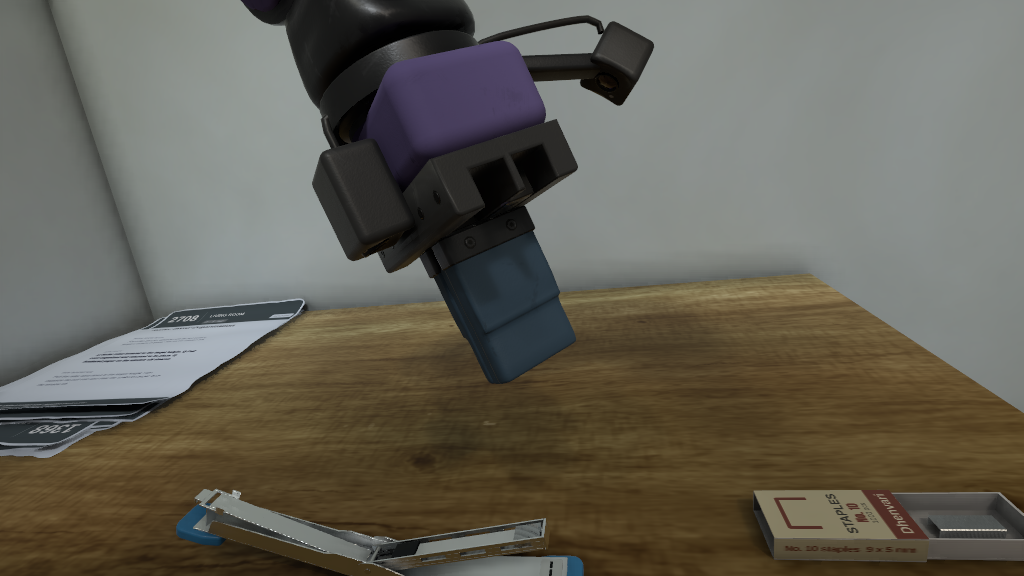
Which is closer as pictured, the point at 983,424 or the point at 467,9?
the point at 467,9

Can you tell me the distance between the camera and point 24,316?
0.598m

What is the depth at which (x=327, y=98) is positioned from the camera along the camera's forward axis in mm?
187

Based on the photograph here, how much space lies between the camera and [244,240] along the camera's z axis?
2.321 feet

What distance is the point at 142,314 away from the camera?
0.749 metres

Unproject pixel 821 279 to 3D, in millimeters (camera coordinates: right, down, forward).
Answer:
(367, -10, 608)

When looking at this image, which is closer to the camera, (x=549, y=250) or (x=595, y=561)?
(x=595, y=561)

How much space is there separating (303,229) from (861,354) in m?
0.637

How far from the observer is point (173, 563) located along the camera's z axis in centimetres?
27.1

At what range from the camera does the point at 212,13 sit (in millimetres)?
625

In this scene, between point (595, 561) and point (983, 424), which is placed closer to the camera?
point (595, 561)

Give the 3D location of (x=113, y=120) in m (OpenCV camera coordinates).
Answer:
(-0.532, -0.224, 0.685)

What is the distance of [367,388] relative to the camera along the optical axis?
1.477 feet

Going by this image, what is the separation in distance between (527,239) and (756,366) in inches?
10.91

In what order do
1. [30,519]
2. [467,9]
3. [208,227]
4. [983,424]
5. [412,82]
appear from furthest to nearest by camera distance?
[208,227] → [30,519] → [983,424] → [467,9] → [412,82]

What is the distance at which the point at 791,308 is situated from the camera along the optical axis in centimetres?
50.5

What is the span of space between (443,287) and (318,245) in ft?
1.773

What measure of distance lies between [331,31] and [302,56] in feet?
0.081

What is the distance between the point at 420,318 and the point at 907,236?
56.8 cm

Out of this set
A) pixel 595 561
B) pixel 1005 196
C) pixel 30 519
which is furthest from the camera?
pixel 1005 196

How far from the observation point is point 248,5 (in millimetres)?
203

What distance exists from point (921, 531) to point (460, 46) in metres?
0.272

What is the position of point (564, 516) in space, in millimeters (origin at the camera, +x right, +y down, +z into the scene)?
(27, 120, 269)
